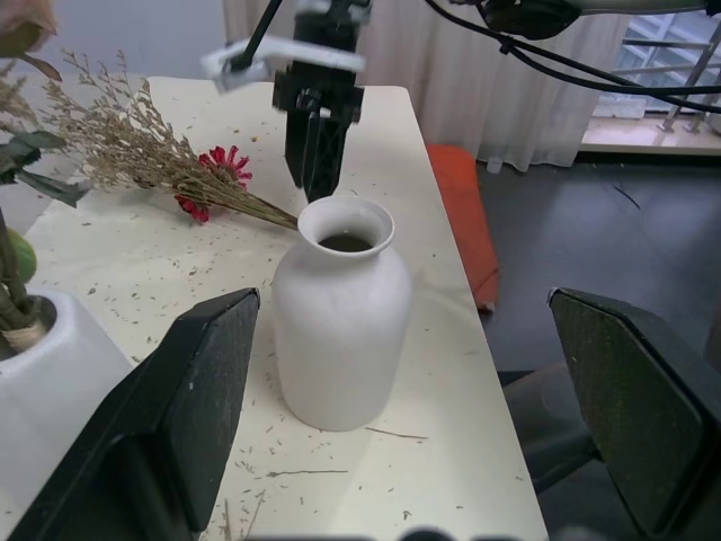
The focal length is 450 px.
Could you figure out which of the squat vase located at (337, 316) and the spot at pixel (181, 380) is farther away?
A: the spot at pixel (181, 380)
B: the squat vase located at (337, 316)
B
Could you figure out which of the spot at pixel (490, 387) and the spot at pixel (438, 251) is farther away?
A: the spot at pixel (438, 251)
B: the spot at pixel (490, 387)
A
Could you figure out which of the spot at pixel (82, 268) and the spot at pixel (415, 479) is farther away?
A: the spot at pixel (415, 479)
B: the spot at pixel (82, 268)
B
